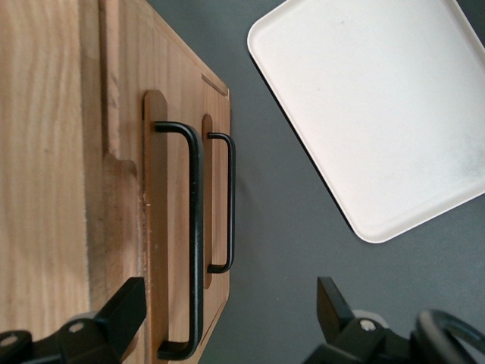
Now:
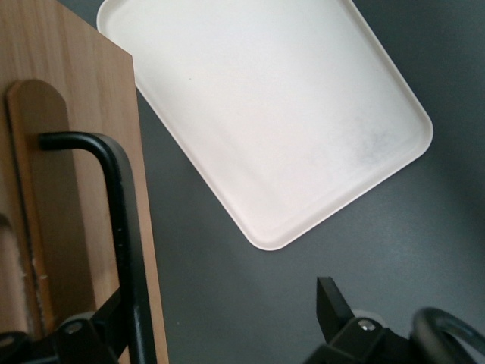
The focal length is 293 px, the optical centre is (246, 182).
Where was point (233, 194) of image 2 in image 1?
[344, 191]
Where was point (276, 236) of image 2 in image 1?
[379, 231]
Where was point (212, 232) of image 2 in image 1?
[321, 222]
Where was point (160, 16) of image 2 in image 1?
[301, 36]
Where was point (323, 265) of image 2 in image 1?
[419, 261]
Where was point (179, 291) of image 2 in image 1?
[284, 271]
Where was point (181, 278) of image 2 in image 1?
[287, 259]
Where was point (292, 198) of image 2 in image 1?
[398, 199]
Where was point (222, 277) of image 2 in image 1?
[324, 262]
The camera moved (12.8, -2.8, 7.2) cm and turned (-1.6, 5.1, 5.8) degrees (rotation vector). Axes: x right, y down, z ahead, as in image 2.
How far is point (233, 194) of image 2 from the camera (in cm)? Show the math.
In image 1: (344, 191)
Lens distortion: small
Corrected for the turn = (344, 191) rotated by (1.6, -5.1, -5.8) degrees = (316, 174)
Parallax in x = 316 - 233 = 83 px
Pixels from centre = 316 - 246 = 70 px
Depth = (focal length · move right - pixels from centre · move ahead) / parallax = (293 · 12.8 - 70 · 7.2) / 83 = (3750.4 - 504) / 83 = 3246.4 / 83 = 39.1 cm
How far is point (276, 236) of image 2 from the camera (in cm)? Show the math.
In image 1: (379, 231)
Lens distortion: small
Corrected for the turn = (379, 231) rotated by (1.6, -5.1, -5.8) degrees = (352, 209)
Parallax in x = 352 - 276 = 76 px
Pixels from centre = 352 - 246 = 106 px
Depth = (focal length · move right - pixels from centre · move ahead) / parallax = (293 · 12.8 - 106 · 7.2) / 76 = (3750.4 - 763.2) / 76 = 2987.2 / 76 = 39.3 cm
